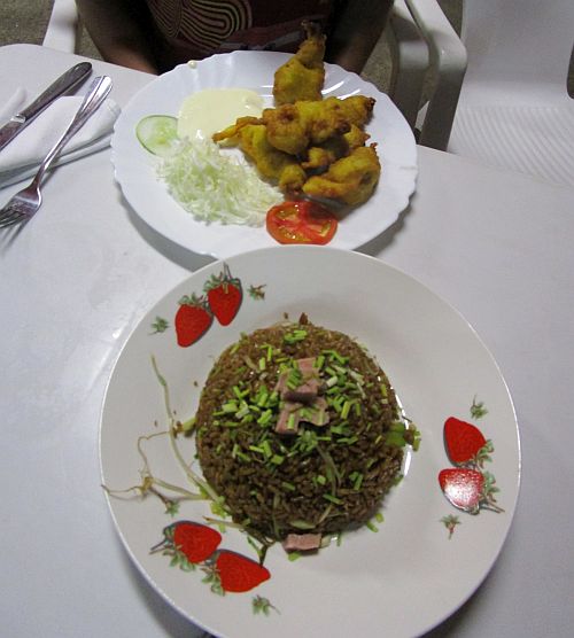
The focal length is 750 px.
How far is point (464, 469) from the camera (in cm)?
48.8
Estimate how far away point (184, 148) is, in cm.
62.7
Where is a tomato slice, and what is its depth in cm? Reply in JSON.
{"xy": [301, 223], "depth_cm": 61.9}
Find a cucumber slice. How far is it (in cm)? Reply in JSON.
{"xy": [157, 133], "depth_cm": 64.5}
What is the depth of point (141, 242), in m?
0.61
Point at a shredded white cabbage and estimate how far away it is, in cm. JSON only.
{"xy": [217, 185], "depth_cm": 61.3}
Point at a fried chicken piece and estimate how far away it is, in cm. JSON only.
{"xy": [315, 122], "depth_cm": 63.8}
